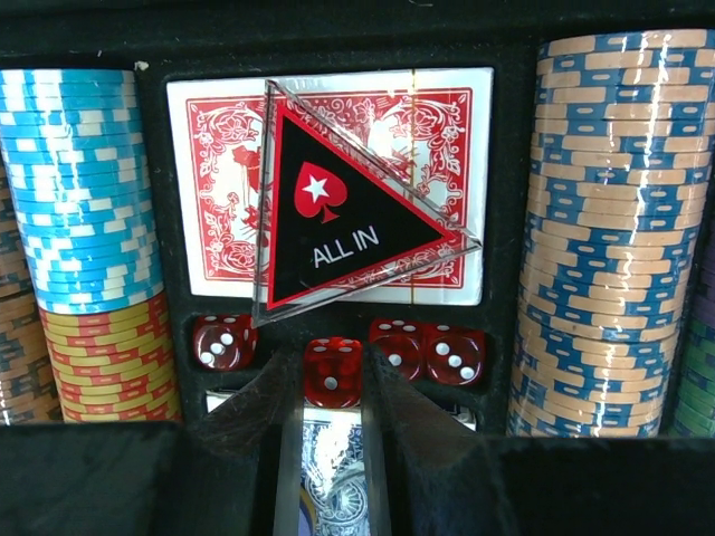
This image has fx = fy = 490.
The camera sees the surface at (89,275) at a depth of 13.7 centimetres.
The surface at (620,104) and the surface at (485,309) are 6.4 centimetres apart.
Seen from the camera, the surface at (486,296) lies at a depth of 14.2 centimetres.
